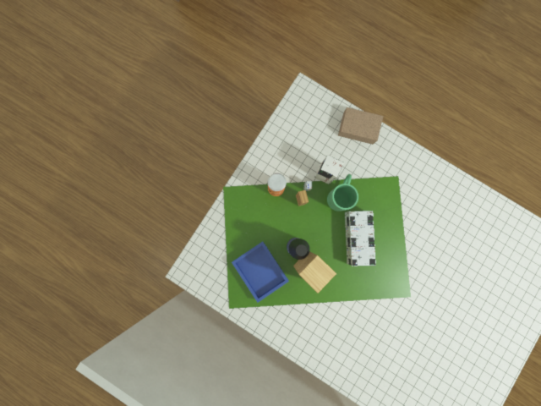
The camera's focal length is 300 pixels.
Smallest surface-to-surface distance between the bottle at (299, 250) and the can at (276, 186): 14.4 cm
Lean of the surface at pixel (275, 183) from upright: 89°
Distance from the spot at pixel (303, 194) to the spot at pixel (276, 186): 9.0 cm
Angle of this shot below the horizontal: 85°
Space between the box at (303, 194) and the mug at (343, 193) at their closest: 7.2 cm
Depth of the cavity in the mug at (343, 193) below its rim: 8.3 cm
